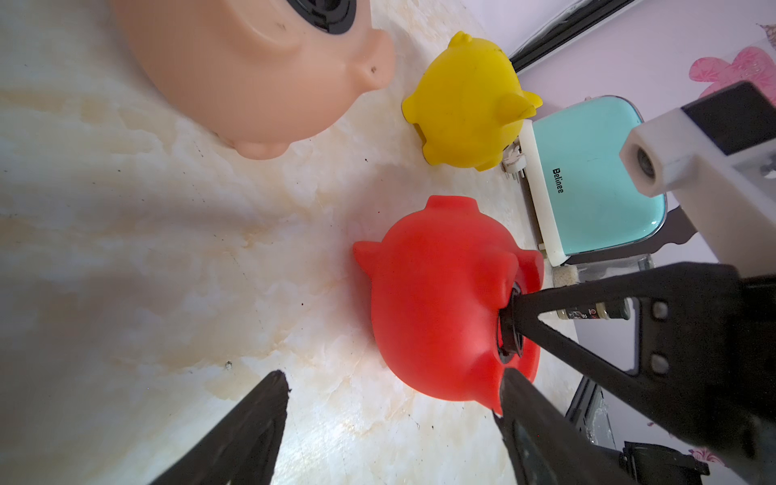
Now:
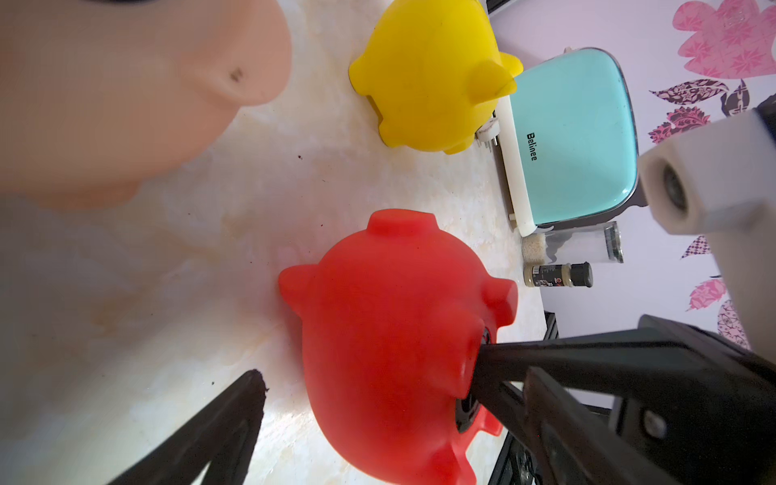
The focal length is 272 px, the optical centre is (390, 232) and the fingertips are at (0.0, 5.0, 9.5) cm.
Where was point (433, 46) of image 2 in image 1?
[469, 83]
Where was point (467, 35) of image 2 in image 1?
[495, 75]
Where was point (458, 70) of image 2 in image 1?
[487, 100]
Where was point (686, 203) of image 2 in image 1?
[653, 169]
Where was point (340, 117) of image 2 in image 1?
[394, 136]
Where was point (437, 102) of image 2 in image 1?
[471, 123]
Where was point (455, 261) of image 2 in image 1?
[493, 227]
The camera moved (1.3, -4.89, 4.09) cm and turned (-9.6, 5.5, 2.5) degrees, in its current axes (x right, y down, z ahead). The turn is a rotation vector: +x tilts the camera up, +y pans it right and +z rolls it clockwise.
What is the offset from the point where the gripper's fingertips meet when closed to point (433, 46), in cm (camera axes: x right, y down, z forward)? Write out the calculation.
In image 1: (469, 83)
Lens distortion: small, but non-square pixels can throw off triangulation
Depth ≈ 18.3 cm
Right of the camera ≈ 2.9 cm
Down from the camera ≈ -11.7 cm
From the fingertips = (right, down, depth) - fingertips = (2.9, -11.7, 18.3) - (0.0, 5.0, 9.5) = (2.9, -16.7, 8.8) cm
Would the fingertips close on that exact spot? no
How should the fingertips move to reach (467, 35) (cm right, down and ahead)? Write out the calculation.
In image 1: (495, 75)
Lens distortion: small, but non-square pixels can throw off triangulation
Depth ≈ 18.3 cm
Right of the camera ≈ 5.2 cm
Down from the camera ≈ -12.4 cm
From the fingertips = (right, down, depth) - fingertips = (5.2, -12.4, 18.3) - (0.0, 5.0, 9.5) = (5.2, -17.4, 8.8) cm
Would the fingertips close on that exact spot? no
